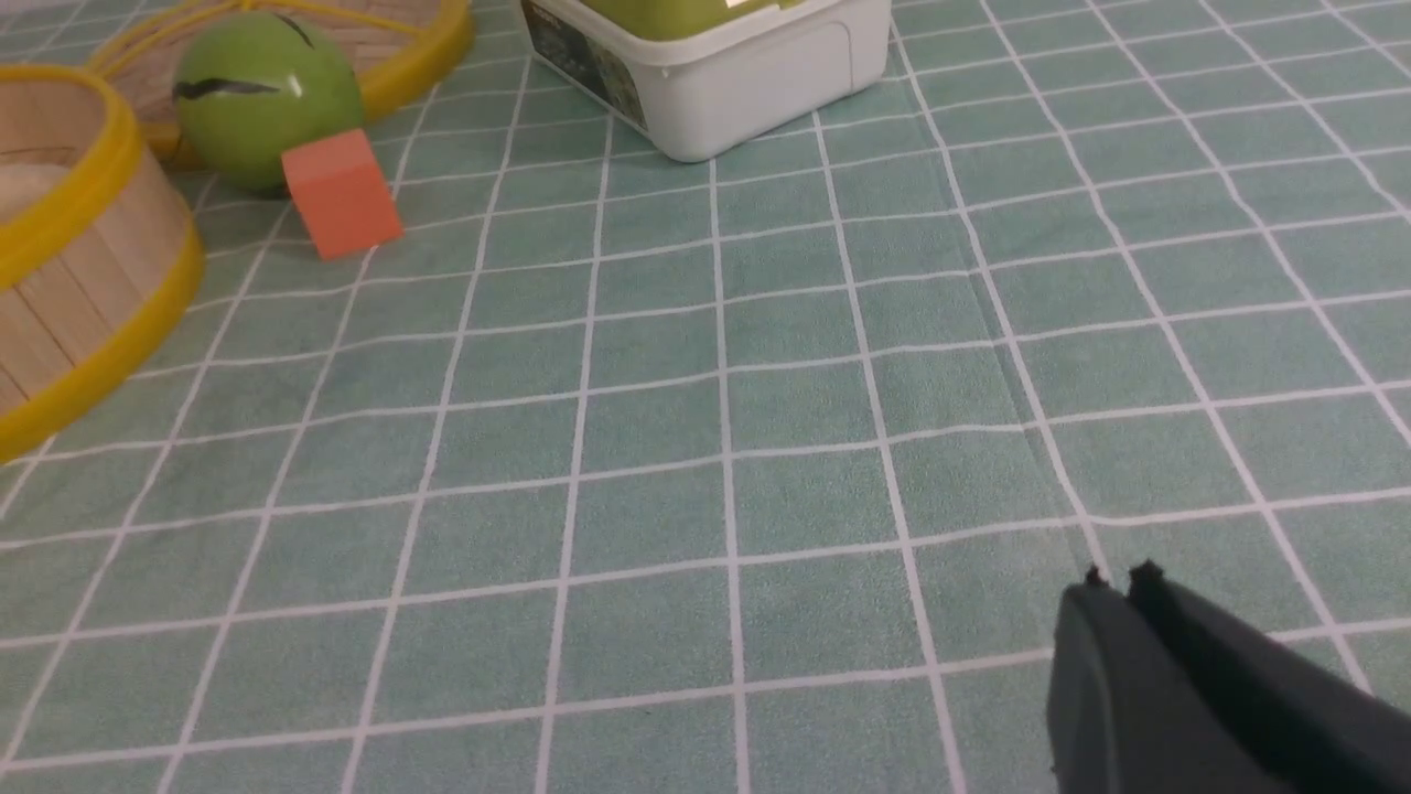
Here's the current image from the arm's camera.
(1) What's the actual width across the orange cube?
a) 1.4 inches b) 0.1 inches c) 0.7 inches d) 0.3 inches
Solution: a)
(2) At what distance from the camera does the orange cube appear?
a) 16.1 inches b) 8.4 inches c) 4.4 inches
Solution: a)
